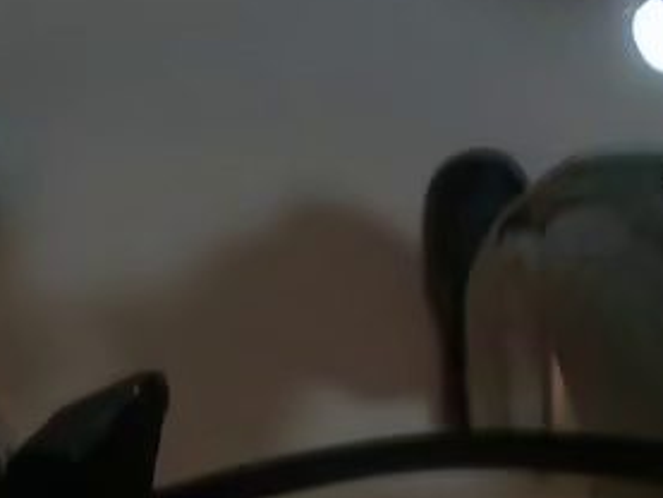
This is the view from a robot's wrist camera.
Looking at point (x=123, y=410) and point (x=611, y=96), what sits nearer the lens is point (x=123, y=410).
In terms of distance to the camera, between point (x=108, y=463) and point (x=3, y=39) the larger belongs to point (x=3, y=39).
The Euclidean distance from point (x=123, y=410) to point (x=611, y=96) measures fifty-two centimetres.
